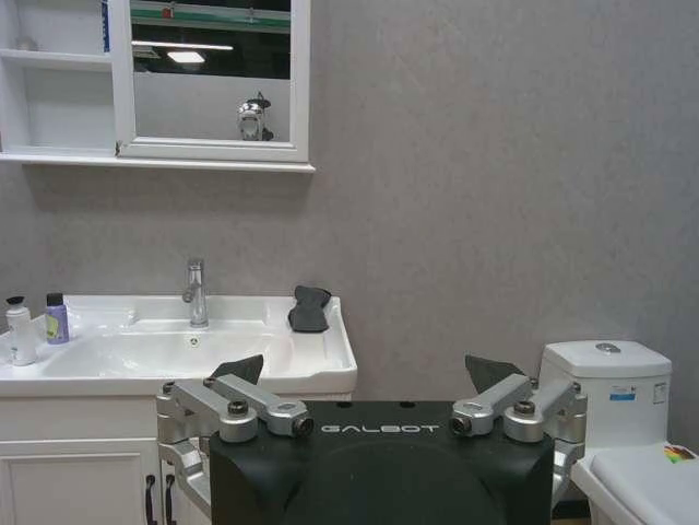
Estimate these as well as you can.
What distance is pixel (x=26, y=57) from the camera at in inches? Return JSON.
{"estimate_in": 39.9}

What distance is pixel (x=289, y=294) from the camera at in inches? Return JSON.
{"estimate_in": 50.4}

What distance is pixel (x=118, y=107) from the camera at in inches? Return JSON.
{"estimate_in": 40.5}

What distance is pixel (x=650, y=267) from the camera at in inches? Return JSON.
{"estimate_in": 52.9}

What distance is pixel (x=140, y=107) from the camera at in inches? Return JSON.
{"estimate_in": 41.9}

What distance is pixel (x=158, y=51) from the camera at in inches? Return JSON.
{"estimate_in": 41.2}

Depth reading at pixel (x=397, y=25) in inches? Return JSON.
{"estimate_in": 45.1}

